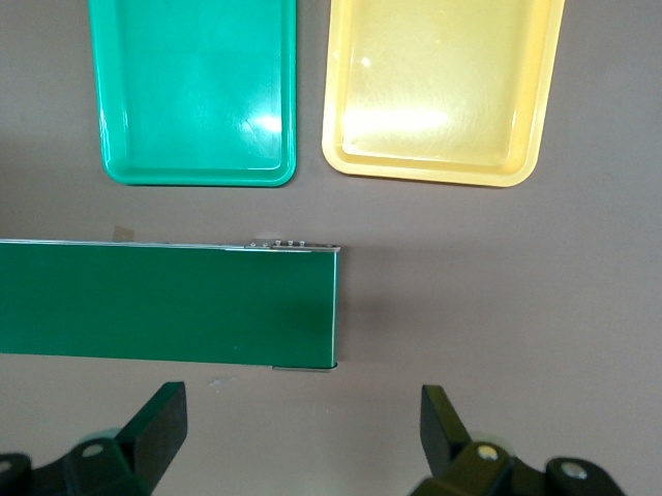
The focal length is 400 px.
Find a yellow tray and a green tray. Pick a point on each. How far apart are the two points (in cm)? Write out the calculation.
Yellow tray: pixel (438, 83), depth ≈ 49.9 cm
Green tray: pixel (197, 74), depth ≈ 51.2 cm
Gap in the image plane ≈ 30.7 cm
Depth gap = 51.2 − 49.9 = 1.3 cm
Distance = √(gap in the image plane² + depth gap²) = √(30.7² + 1.3²) = 30.7 cm
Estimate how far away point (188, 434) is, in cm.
61.4
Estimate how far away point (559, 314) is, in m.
0.55
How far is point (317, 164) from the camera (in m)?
0.53
